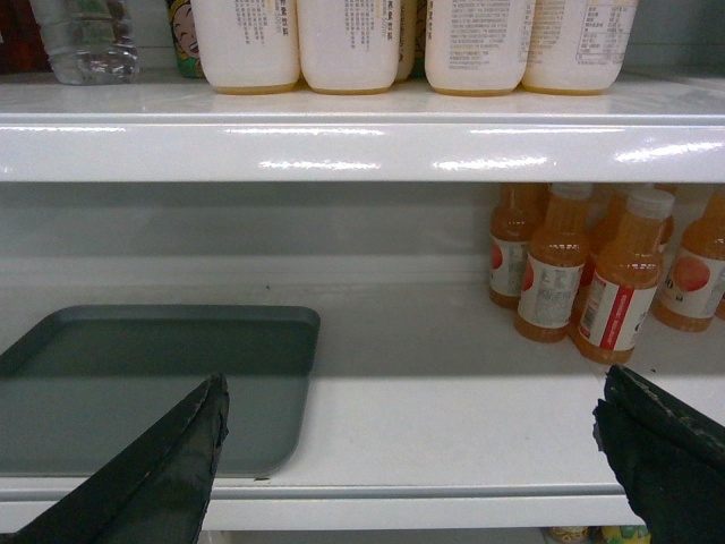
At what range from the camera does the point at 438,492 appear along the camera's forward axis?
37.3 centimetres

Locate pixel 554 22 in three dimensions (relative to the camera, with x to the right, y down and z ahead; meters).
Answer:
(0.110, -0.155, 0.270)

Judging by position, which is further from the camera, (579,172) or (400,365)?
(400,365)

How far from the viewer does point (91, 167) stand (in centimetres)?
21.6

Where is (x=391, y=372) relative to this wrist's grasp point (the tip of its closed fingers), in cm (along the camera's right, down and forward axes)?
(1.4, 7.8, 39.6)

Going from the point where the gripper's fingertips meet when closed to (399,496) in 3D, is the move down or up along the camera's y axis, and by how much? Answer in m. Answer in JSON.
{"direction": "down", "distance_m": 0.155}

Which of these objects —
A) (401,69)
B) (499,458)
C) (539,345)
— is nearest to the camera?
(401,69)

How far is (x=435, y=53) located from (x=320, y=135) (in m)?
0.112

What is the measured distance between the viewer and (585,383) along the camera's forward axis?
48.1 centimetres

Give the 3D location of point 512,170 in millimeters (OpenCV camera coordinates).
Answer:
(70, -54, 223)

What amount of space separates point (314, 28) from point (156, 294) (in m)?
0.489

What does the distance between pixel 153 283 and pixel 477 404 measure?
48.4 cm

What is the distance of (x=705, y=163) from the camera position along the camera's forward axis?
220 millimetres

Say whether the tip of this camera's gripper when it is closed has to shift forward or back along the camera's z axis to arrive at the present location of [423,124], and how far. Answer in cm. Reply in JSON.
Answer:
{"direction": "forward", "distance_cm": 11.6}

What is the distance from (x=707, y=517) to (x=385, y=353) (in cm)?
46.0

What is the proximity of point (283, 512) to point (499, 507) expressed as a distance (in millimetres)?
175

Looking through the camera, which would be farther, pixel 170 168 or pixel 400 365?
pixel 400 365

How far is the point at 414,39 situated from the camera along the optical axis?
31.0 centimetres

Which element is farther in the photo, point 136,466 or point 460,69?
point 460,69

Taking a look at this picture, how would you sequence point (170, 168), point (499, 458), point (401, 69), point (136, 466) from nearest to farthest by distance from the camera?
point (136, 466) → point (170, 168) → point (401, 69) → point (499, 458)

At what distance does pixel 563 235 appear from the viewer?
48.8cm

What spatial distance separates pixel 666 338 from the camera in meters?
0.555

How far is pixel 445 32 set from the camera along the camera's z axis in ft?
0.878

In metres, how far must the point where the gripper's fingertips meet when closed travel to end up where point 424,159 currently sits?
0.146

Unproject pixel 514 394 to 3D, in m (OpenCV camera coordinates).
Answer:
(0.149, 0.119, 0.467)

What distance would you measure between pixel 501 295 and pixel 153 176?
47.4cm

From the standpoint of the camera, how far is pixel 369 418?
0.437 m
